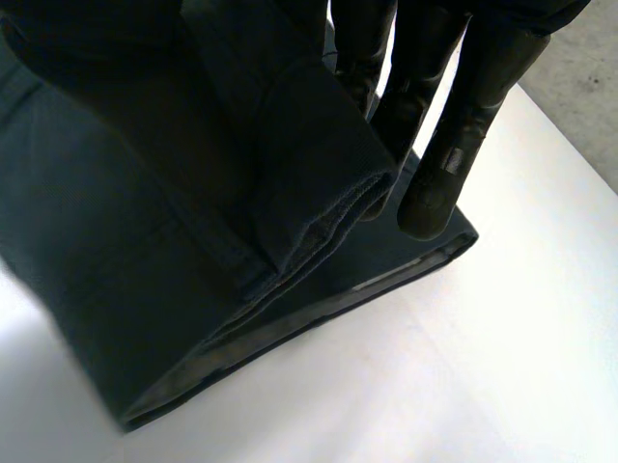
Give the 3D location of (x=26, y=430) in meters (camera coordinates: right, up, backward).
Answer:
(-0.104, -0.075, -0.140)

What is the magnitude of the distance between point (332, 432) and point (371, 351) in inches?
2.03

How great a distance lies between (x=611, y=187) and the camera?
0.599 meters

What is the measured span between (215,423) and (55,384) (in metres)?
0.068

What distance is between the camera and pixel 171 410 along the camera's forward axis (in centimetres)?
16.3

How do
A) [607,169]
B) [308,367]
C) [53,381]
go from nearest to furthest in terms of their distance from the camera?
[53,381]
[308,367]
[607,169]

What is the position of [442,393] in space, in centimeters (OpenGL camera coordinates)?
(8.5, -10.2, -23.5)

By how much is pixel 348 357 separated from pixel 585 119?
61.6 cm

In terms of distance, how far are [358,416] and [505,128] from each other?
0.480 m

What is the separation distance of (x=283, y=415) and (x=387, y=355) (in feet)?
0.249

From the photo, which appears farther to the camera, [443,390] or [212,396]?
[443,390]

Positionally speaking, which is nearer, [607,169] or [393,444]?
[393,444]

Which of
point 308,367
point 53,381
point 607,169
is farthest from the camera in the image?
point 607,169

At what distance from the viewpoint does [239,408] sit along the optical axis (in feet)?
0.583

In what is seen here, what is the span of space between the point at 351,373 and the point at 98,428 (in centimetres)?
12.5

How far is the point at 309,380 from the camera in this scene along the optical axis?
200 mm

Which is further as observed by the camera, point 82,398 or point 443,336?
point 443,336

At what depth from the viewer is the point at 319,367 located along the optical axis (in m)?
0.205

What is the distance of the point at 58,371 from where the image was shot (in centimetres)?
15.4

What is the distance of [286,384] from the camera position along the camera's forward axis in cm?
19.3

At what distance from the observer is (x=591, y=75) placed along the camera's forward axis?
573 millimetres

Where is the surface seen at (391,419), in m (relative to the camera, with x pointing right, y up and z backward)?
(0.048, -0.106, -0.210)

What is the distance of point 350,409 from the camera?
0.202 metres
